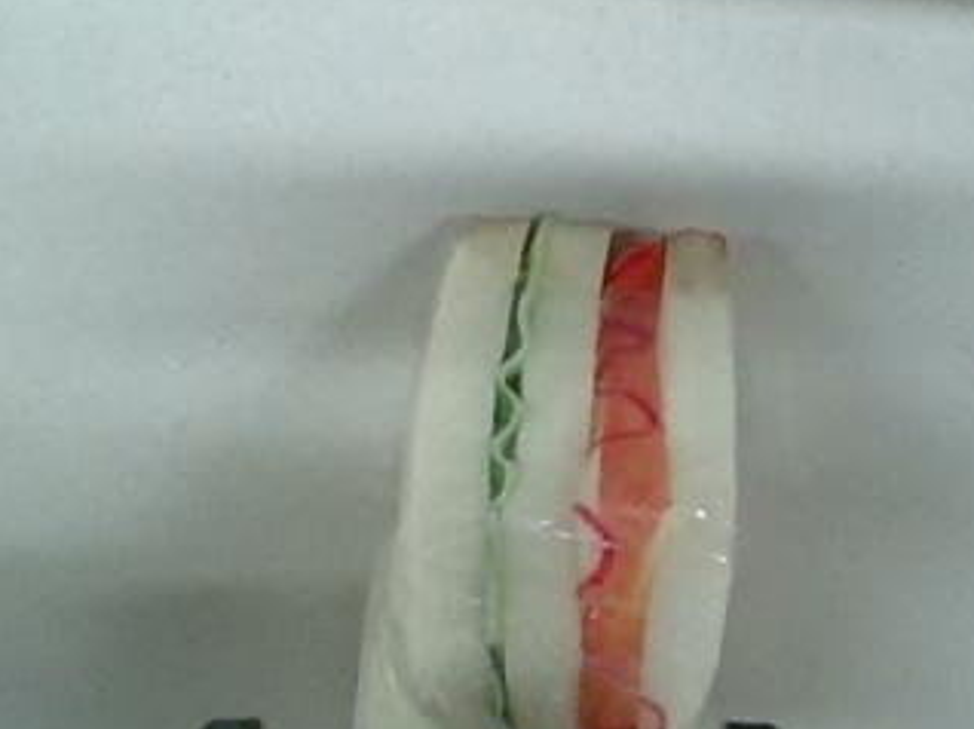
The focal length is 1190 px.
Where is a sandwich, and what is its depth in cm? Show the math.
Position in the image: (555, 559)
Edge pixels: (359, 663), (718, 663)
Size in pixels = 718 - 359 = 359 px
True size ≈ 5.4 cm
Depth = focal length × true size / size in pixels = 1190 × 5.4 / 359 = 17.9 cm
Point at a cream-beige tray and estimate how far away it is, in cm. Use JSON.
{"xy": [29, 252], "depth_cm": 20.3}
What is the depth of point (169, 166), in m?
0.201
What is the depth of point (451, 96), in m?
0.202
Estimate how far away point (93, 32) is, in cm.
19.3
